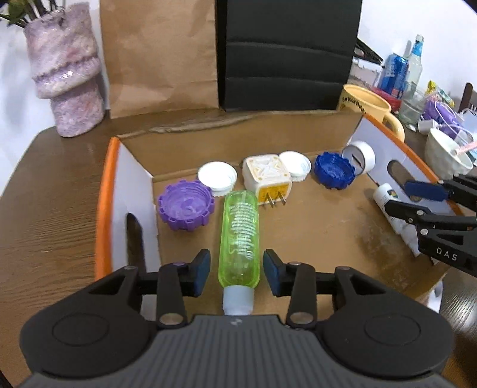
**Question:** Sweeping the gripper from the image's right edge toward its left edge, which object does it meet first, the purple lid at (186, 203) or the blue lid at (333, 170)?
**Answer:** The blue lid.

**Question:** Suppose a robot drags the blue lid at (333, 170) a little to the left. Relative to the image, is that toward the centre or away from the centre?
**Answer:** Toward the centre.

